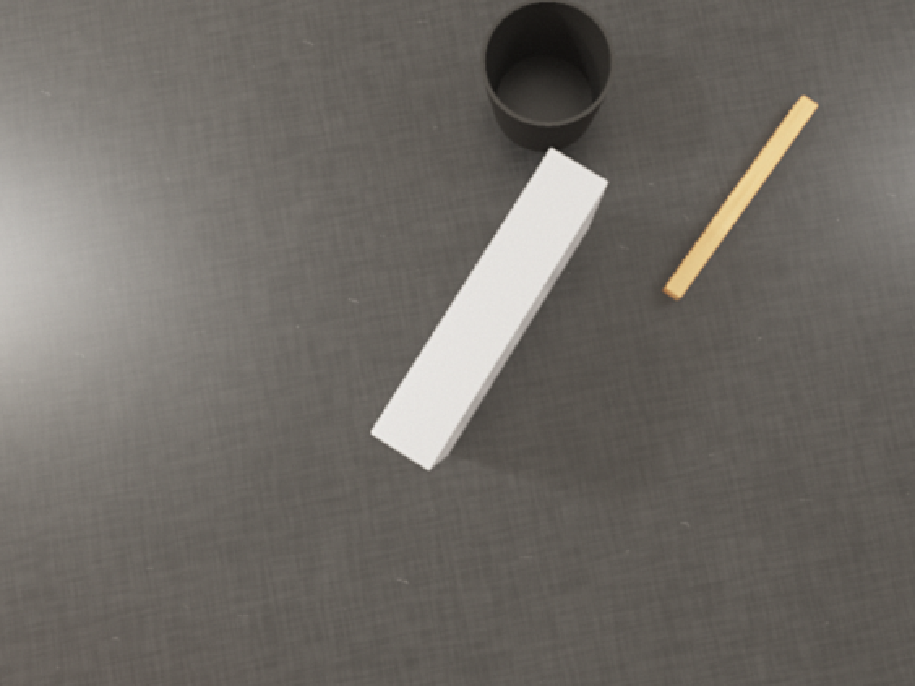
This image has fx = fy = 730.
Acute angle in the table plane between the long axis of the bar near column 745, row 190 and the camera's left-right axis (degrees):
53
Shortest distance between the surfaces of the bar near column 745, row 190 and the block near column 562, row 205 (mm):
54
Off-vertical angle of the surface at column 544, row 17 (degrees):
5
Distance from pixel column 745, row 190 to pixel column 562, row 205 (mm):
138
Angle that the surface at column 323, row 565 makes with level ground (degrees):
0
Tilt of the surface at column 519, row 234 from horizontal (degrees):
0
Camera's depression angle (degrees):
84
